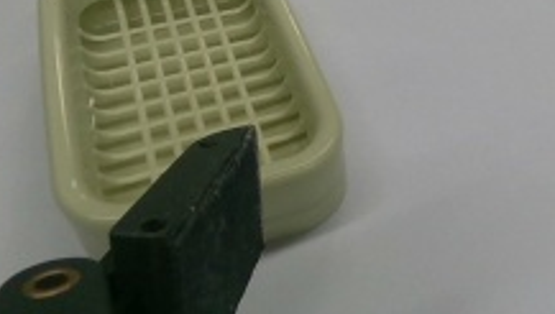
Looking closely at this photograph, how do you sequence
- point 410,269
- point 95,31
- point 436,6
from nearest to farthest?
point 410,269, point 95,31, point 436,6

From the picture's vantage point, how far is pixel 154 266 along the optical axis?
2.83 inches

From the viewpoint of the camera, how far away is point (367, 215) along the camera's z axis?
190 millimetres

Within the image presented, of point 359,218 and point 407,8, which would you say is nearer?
point 359,218

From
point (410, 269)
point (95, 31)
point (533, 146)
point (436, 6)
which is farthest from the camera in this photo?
point (436, 6)

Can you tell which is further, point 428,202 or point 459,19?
point 459,19

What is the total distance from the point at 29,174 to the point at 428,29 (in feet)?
0.550

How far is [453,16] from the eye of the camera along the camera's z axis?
0.245 meters

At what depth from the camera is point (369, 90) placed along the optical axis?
0.730 feet

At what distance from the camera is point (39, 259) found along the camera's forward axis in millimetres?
191

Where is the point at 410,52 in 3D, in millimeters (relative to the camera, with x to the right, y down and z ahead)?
(58, -46, 234)

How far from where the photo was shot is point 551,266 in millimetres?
172

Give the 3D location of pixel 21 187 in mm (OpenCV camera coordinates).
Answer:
(-85, 10, 207)

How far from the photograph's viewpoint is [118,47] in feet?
0.739

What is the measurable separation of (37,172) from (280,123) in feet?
0.281

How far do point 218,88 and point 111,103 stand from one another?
1.46 inches

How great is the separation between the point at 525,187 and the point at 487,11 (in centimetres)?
9.9

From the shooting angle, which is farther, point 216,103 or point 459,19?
point 459,19

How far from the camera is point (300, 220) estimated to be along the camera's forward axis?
182mm

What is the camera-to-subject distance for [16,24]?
25.7cm

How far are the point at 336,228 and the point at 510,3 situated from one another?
0.483 ft

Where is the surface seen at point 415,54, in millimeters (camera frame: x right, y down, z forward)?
(60, -44, 232)

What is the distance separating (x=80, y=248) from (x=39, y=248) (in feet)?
0.042
